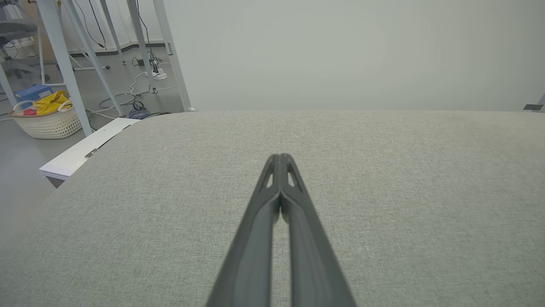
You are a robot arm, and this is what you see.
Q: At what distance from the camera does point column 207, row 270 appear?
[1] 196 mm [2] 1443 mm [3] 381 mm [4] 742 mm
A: [1]
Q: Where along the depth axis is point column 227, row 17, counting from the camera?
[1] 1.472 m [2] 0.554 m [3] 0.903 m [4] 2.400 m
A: [2]
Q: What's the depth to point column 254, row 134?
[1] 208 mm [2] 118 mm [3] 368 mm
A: [3]
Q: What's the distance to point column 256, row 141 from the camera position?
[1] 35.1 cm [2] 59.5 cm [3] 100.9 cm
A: [1]
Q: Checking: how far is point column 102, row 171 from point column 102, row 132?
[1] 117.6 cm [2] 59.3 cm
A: [2]
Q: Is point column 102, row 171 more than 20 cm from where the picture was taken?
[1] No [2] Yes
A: [2]
